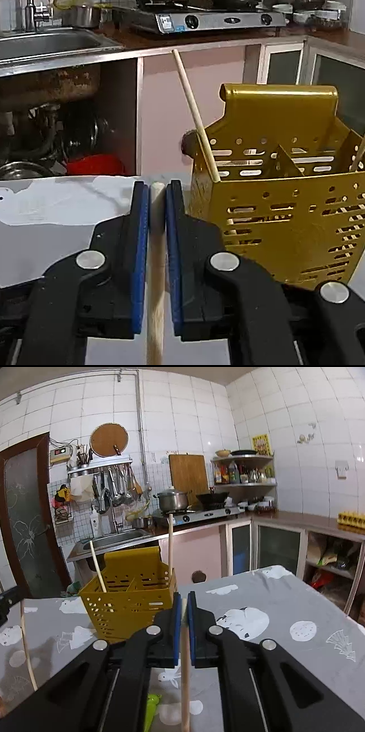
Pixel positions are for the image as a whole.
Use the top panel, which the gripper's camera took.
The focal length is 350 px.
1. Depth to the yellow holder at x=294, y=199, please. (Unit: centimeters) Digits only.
23.8
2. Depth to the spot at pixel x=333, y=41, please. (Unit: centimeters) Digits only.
140.4
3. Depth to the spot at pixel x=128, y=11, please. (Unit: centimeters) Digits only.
120.9
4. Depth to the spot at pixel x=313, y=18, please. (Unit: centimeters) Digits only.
167.8
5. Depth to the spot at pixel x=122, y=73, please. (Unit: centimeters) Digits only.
112.4
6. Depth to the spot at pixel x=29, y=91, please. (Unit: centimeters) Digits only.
94.9
